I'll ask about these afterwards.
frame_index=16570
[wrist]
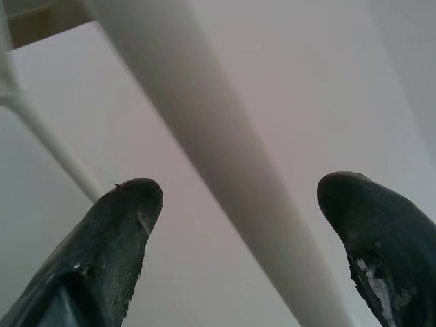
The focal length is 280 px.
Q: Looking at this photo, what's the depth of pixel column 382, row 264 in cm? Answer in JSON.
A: {"answer_cm": 6.4}
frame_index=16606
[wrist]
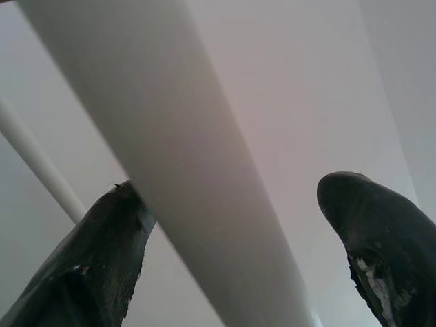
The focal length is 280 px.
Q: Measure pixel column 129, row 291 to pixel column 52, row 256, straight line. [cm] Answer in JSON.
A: {"answer_cm": 2.1}
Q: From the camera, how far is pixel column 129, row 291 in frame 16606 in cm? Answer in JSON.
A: {"answer_cm": 7.3}
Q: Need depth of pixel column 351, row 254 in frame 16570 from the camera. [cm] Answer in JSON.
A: {"answer_cm": 7.9}
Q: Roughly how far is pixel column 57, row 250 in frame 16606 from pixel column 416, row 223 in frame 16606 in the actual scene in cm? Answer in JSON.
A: {"answer_cm": 8.2}
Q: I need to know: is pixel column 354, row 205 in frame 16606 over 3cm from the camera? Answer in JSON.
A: {"answer": true}
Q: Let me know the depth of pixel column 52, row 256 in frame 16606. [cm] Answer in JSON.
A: {"answer_cm": 6.4}
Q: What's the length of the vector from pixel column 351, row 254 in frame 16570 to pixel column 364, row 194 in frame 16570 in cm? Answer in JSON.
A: {"answer_cm": 1.8}
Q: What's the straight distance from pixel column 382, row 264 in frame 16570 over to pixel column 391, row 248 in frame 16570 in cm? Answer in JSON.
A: {"answer_cm": 0.4}
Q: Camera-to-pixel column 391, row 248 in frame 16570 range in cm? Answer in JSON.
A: {"answer_cm": 6.2}
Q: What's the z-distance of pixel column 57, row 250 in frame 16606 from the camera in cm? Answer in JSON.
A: {"answer_cm": 6.4}
